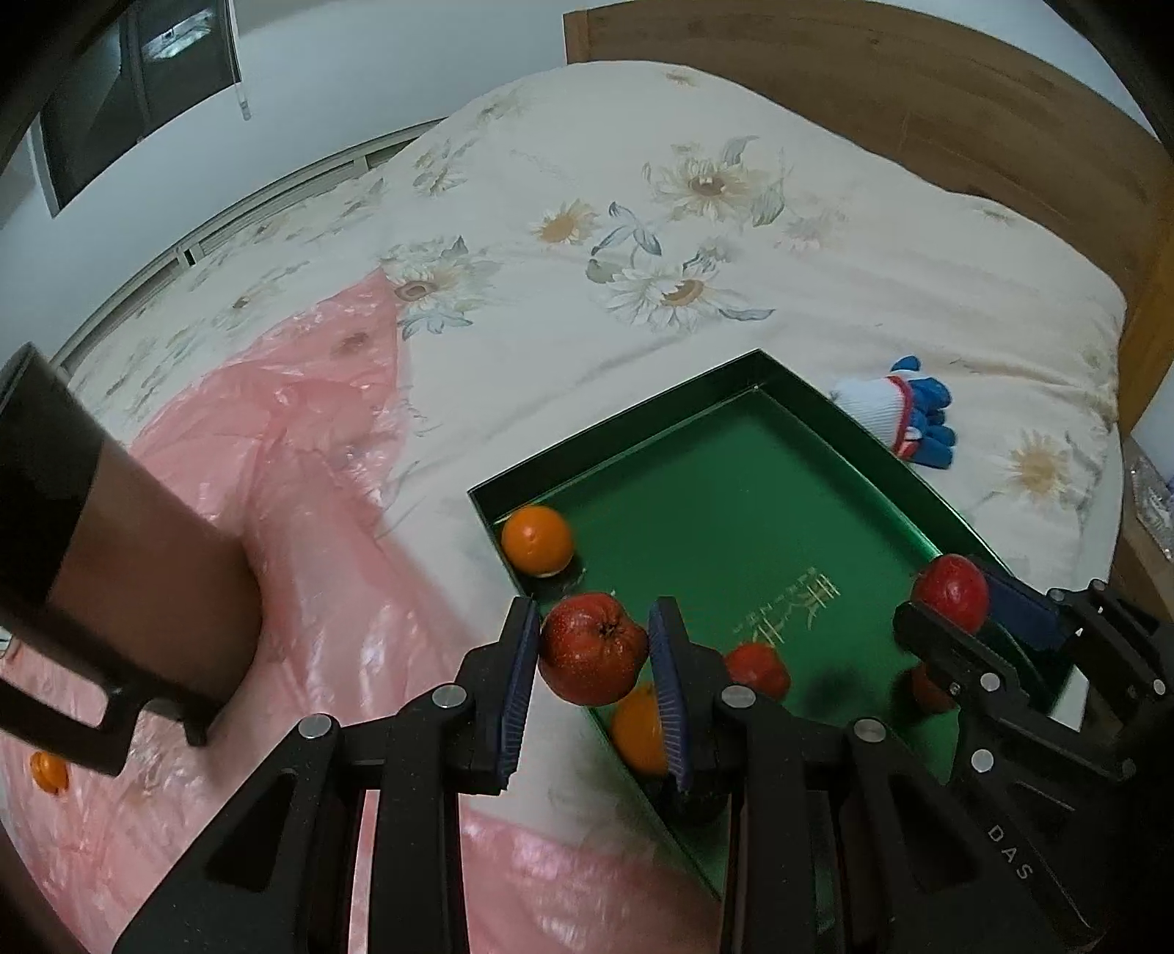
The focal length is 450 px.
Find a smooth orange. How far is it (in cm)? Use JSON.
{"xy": [536, 534], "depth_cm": 22.2}
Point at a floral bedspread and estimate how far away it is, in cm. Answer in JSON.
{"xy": [593, 236], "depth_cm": 45.6}
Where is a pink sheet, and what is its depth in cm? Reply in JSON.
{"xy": [283, 445], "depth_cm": 24.2}
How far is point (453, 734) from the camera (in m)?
0.071
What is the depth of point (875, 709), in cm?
16.9
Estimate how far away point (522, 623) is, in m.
0.105
